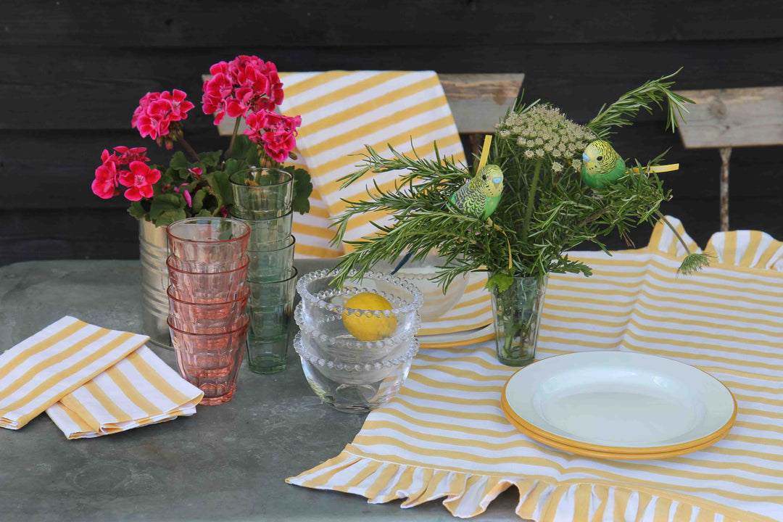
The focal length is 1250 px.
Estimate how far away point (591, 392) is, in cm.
139.9
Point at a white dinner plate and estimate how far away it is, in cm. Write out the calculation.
Pixel: (619, 402)
Edges: (503, 394), (735, 409)
Size in the image = √((735 - 503)² + (409 - 394)²) = 232 px
Actual size ≈ 25.5 cm
Depth = focal length × actual size / size in the image = 1250 × 25.5 / 232 = 137.4 cm
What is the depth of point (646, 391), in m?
1.40
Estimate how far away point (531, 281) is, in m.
1.42
